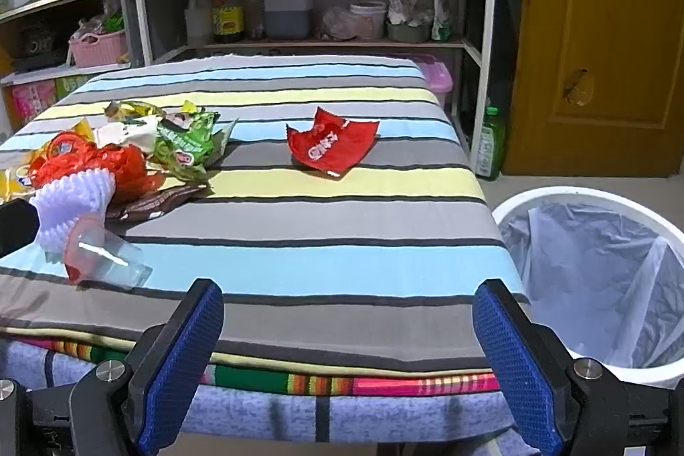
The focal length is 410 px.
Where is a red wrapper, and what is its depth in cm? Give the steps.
Position in the image: (331, 146)
Opposite edges: (286, 131), (367, 152)
Size in pixels = sqrt((367 - 286)**2 + (152 - 131)**2) = 84 px
Physical size ~ 7.7 cm
Depth = focal length * physical size / size in pixels = 410 * 7.7 / 84 = 37.6 cm
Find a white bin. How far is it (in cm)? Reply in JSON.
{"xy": [608, 279], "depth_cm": 39.6}
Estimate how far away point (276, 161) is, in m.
0.373
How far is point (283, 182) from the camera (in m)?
0.341
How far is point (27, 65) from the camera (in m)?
1.191
